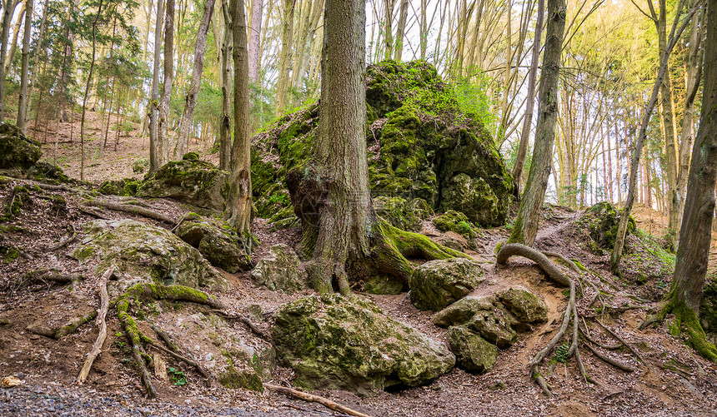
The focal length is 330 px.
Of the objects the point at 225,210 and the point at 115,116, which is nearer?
the point at 225,210

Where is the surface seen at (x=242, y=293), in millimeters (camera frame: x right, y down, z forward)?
(-1772, 1296, 5027)

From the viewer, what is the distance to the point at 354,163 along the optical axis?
6234 mm

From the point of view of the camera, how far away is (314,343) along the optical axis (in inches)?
155

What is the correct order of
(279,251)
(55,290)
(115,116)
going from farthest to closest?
(115,116)
(279,251)
(55,290)

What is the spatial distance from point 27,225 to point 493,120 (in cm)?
1217

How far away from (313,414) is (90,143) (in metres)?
26.0

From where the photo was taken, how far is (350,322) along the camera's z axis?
4.22 m

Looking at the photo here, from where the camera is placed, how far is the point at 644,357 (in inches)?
168

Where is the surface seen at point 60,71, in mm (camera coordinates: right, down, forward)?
(-16781, -7698, 18578)

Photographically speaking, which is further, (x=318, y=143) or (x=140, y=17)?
(x=140, y=17)

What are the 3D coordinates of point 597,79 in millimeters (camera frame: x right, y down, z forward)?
(12917, -6988, 17844)

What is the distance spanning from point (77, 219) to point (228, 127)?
11.4ft

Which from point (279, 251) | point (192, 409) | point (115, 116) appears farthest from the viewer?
point (115, 116)

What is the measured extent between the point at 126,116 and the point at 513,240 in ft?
114

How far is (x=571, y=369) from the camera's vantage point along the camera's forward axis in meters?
4.09

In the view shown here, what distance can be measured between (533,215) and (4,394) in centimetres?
701

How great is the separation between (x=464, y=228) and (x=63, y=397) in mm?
8319

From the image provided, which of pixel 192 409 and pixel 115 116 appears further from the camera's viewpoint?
pixel 115 116

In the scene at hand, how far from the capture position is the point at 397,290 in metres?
6.47

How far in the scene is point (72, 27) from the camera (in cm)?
1377

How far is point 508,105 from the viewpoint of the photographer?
1553cm

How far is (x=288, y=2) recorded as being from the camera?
1556 cm
